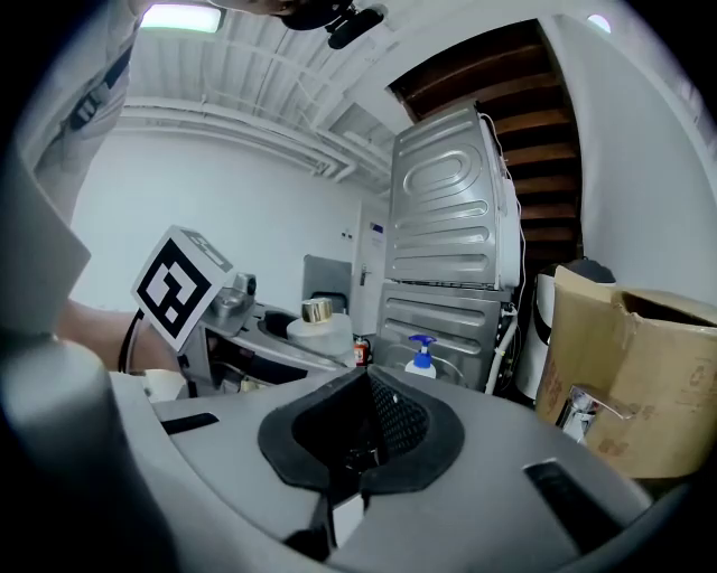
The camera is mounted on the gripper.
Let me check the distance from the surface at [322, 341] to the bottle @ [316, 326]. I need it in cm. Number only.
1.7

Would you say the surface at [210, 236] or the bottle @ [316, 326] is farther from the camera?
surface at [210, 236]

How much is the distance from the surface at [279, 271] to the surface at [210, 236] in cm? Number only.
78.8

Could you check if the surface at [496, 287] is closer to the camera than 30 centimetres?
no

Distance from the surface at [496, 287] to the surface at [301, 225] in cm? Number only.
194.6

Taking depth into account, what's the distance between the surface at [281, 299] and the surface at [248, 319] in cm? Number only.
181.6

At what distance from the camera does the surface at [301, 225] appear in cm? Number only.
185.0

